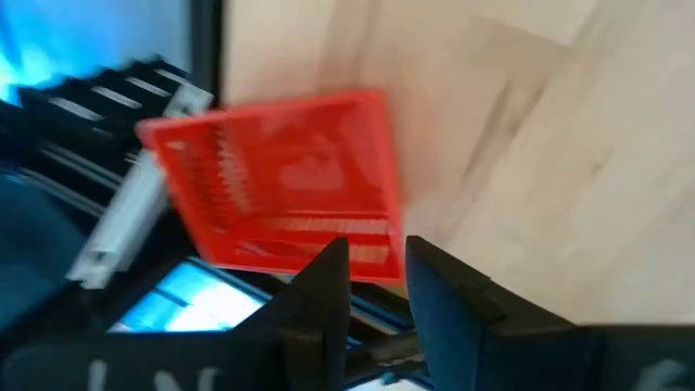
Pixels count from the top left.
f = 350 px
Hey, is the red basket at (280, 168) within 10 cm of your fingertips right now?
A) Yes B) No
B) No
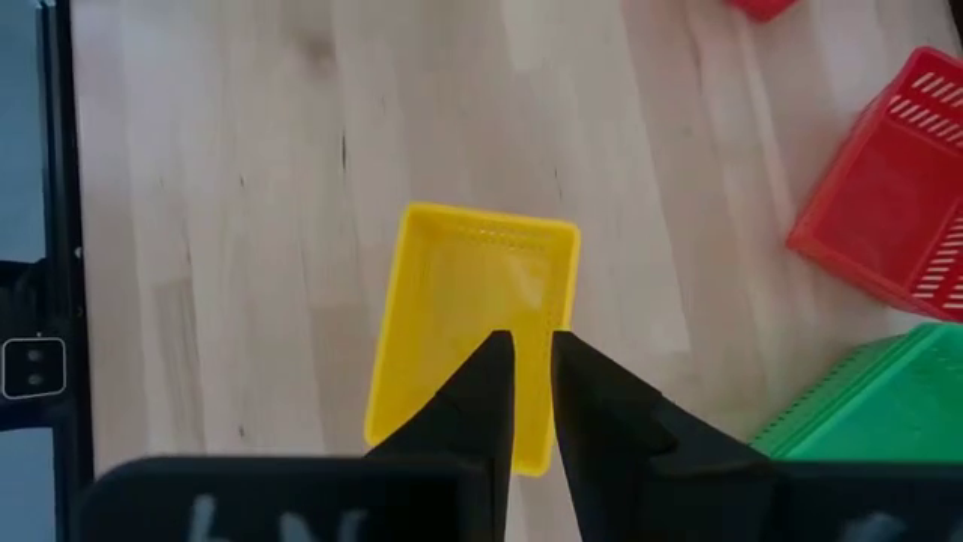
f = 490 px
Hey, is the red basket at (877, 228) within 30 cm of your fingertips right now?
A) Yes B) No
B) No
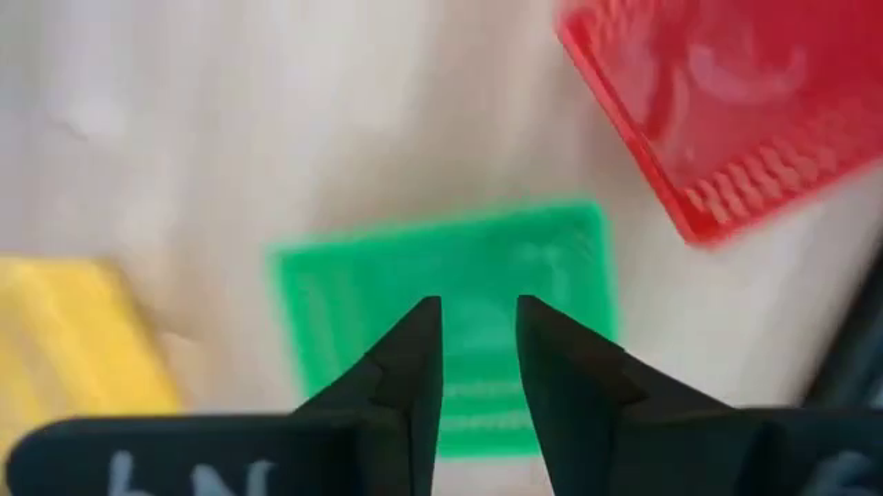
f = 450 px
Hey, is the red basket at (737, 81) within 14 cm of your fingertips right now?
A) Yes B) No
B) No
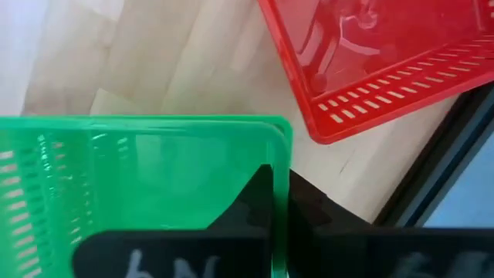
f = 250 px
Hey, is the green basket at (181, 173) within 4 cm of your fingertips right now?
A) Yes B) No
B) No
